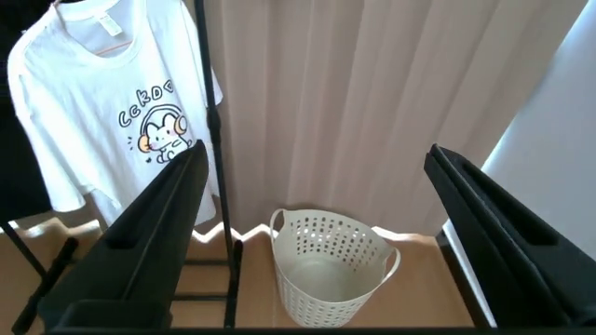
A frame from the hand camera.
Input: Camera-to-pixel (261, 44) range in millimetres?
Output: Pixel (261, 44) sits about 882 millimetres away.
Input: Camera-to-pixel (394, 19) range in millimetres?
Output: Pixel (394, 19) sits about 795 millimetres away.
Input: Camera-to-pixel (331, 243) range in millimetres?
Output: Pixel (331, 243) sits about 1291 millimetres away.
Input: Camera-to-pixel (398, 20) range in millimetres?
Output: Pixel (398, 20) sits about 795 millimetres away.
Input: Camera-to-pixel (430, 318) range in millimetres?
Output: Pixel (430, 318) sits about 1122 millimetres away.
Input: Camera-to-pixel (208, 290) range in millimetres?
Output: Pixel (208, 290) sits about 1240 millimetres away.
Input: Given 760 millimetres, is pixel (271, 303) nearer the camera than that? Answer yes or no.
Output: No
